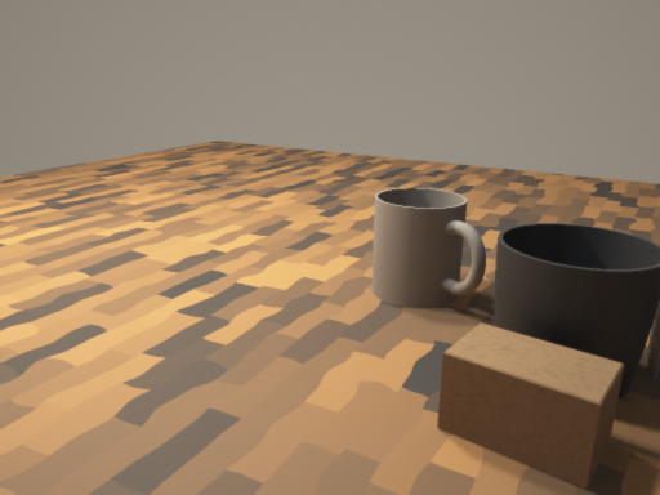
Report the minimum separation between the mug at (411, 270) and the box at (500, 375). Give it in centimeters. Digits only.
9.2
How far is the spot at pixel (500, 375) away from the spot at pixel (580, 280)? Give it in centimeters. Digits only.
6.8
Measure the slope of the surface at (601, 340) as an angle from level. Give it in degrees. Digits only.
85
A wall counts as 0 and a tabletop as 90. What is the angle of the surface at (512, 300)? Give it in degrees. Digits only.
4
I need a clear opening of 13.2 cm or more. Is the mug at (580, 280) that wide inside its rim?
No.
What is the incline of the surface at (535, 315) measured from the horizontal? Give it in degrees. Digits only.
86
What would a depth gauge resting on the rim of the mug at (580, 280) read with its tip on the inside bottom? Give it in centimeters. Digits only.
7.6
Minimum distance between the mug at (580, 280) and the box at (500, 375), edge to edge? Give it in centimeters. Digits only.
1.3
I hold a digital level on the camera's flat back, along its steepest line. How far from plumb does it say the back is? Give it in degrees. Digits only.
18
